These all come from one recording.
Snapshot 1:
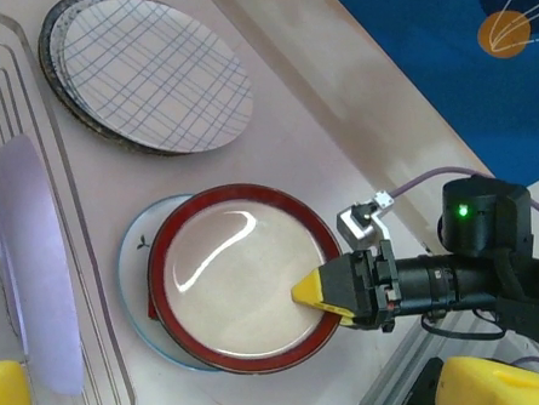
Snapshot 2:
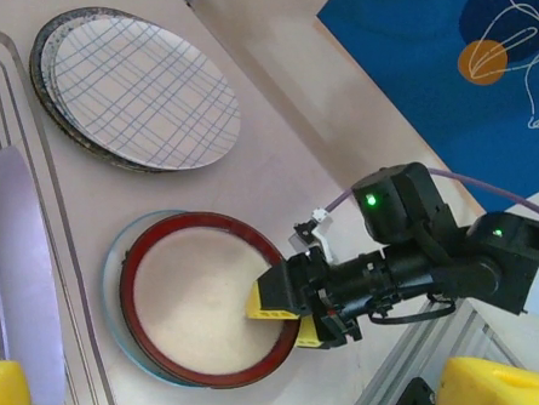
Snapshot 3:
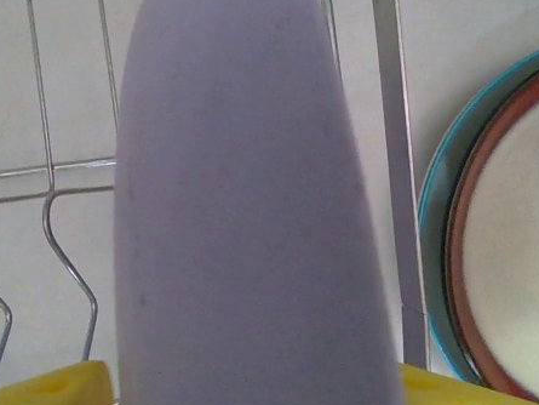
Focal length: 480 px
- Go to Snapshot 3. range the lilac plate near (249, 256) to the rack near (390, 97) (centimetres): 20.9
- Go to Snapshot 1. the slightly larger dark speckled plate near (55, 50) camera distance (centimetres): 54.4
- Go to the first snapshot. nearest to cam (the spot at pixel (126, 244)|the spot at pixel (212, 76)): spot at pixel (126, 244)
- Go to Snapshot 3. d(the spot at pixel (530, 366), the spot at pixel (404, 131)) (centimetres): 13.9
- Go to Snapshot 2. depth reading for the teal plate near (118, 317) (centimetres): 47.4
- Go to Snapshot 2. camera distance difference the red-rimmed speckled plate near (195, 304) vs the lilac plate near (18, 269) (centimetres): 26.7
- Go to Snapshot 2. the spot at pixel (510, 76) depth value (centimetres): 66.2
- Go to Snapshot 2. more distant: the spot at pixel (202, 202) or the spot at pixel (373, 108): spot at pixel (373, 108)
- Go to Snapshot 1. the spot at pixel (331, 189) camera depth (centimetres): 72.7
